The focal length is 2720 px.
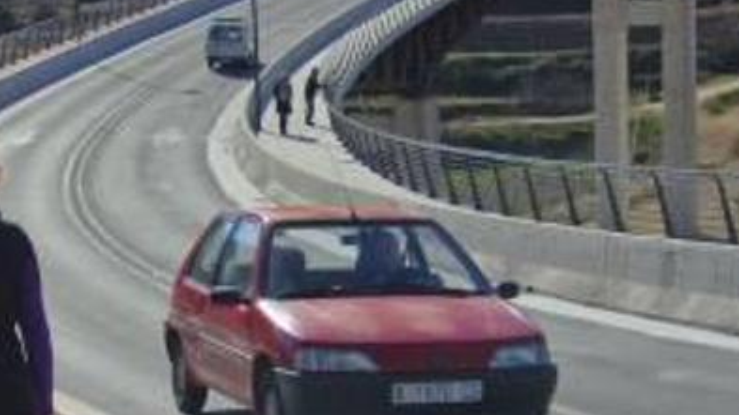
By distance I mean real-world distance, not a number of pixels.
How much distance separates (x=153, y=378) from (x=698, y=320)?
5.24 m

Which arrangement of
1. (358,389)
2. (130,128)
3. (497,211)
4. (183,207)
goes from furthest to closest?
(130,128), (183,207), (497,211), (358,389)

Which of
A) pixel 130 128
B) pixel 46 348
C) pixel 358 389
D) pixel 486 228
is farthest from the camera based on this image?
pixel 130 128

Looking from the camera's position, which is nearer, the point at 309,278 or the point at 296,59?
the point at 309,278

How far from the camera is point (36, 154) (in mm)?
66129

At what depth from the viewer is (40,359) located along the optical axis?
25.7 ft

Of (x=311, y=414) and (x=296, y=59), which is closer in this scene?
(x=311, y=414)

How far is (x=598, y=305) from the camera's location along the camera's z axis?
27.3 meters

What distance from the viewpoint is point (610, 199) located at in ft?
110

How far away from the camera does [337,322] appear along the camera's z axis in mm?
15789

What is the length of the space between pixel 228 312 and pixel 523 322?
6.46ft

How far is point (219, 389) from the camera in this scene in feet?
57.1

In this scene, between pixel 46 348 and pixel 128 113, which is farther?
pixel 128 113

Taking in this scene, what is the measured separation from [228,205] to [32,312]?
4325 centimetres

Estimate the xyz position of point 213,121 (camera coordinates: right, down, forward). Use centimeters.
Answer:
(-417, -231, 7261)

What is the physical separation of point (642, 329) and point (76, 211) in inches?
1077

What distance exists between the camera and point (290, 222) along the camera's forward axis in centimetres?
1701

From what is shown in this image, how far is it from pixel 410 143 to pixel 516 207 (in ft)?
14.5

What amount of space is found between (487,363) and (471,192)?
25036mm

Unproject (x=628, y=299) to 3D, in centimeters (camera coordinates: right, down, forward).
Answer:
(252, 90, 2649)

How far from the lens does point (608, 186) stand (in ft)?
111

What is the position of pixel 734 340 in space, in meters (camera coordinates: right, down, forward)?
(3.08, 1.13, 23.05)

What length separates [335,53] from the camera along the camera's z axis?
7675cm
